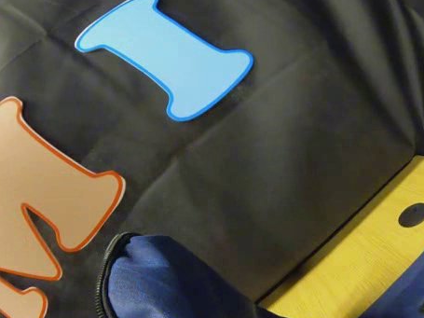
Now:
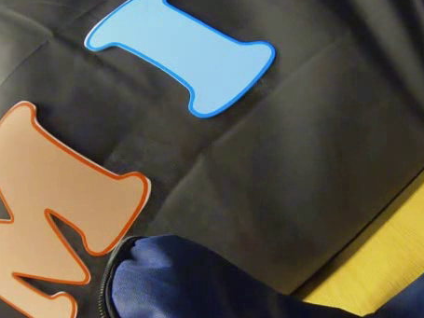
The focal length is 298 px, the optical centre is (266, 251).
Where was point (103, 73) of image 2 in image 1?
[89, 74]
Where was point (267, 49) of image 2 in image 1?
[246, 57]
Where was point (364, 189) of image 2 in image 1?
[333, 196]
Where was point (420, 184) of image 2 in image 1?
[389, 192]
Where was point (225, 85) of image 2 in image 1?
[203, 90]
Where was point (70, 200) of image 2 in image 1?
[47, 195]
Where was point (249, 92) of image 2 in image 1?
[225, 98]
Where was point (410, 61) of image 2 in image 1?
[385, 73]
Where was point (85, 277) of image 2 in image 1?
[56, 273]
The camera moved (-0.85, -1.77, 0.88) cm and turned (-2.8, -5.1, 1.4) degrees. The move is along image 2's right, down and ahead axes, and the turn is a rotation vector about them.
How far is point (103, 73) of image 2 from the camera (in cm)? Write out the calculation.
Match in image 1: (89, 74)
Lens distortion: too large to triangulate
Estimated depth ~ 31.7 cm
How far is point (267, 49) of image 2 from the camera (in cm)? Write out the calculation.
Match in image 1: (246, 57)
Lens distortion: too large to triangulate
Estimated depth ~ 34.7 cm
